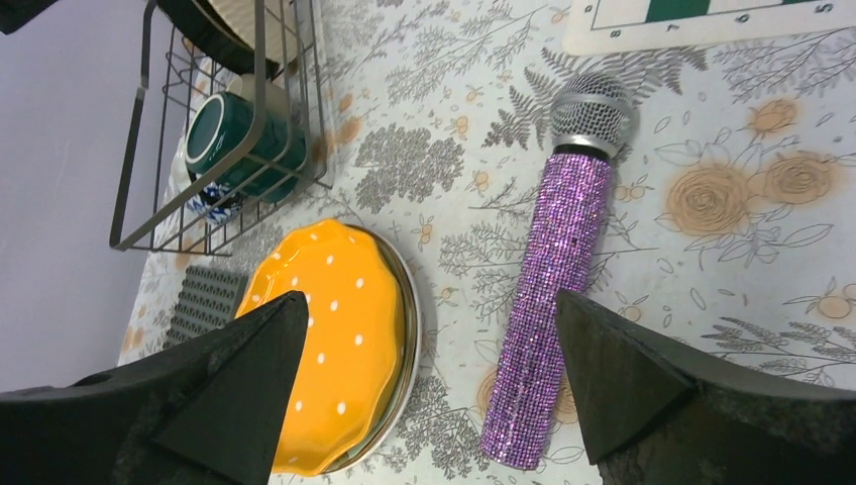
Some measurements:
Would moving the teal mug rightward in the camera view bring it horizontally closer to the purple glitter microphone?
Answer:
yes
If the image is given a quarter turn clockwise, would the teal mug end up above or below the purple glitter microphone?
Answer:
above
